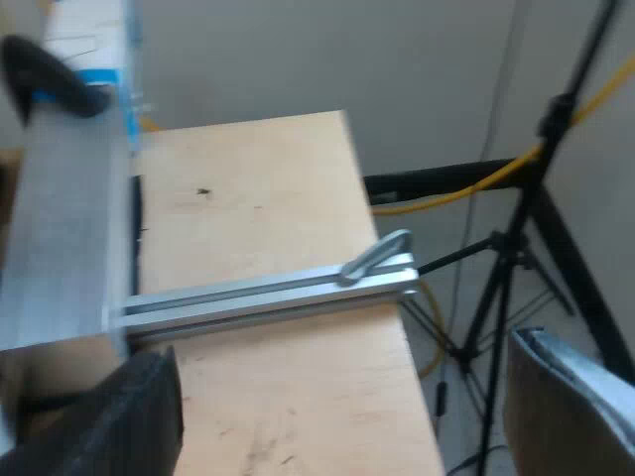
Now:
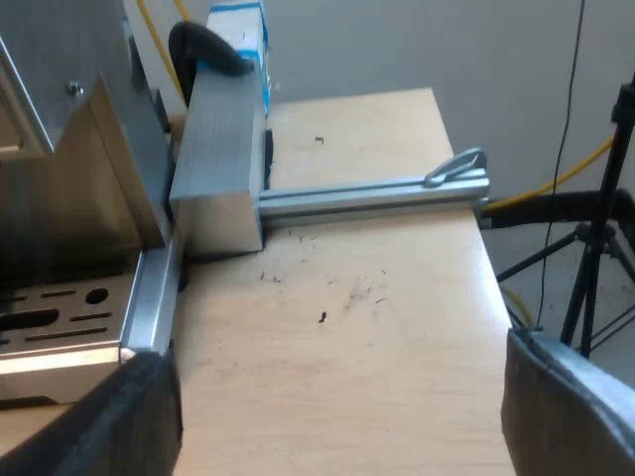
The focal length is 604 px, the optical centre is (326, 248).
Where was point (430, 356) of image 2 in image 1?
out of view
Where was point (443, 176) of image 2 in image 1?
[361, 270]
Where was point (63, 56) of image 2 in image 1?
out of view
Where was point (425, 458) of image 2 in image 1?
out of view
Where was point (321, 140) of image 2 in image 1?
[207, 193]
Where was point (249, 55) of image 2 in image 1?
[105, 77]
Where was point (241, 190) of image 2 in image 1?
[95, 333]
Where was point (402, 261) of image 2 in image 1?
[315, 392]
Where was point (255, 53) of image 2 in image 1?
[113, 74]
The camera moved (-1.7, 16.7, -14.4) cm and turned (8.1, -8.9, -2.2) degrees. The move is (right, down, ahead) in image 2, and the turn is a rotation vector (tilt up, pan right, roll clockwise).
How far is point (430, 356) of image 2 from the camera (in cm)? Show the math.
Same point in image 1: out of view, so can't triangulate
Depth by eye ≈ 50.8 cm
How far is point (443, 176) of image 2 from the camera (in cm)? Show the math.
Same point in image 1: (361, 270)
Lens distortion: small
With the camera's turn undone = (361, 270) rotated by (-8.1, 8.9, 2.2) degrees = (456, 361)
Parallax in y = 361 - 176 = 185 px
Pixels from centre = 361 - 248 = 113 px
Depth = (focal length · move down - pixels from centre · move ahead) / parallax = (604 · 16.7 - 113 · (-14.4)) / 185 = (10086.8 - (-1627.2)) / 185 = 11714 / 185 = 63.3 cm
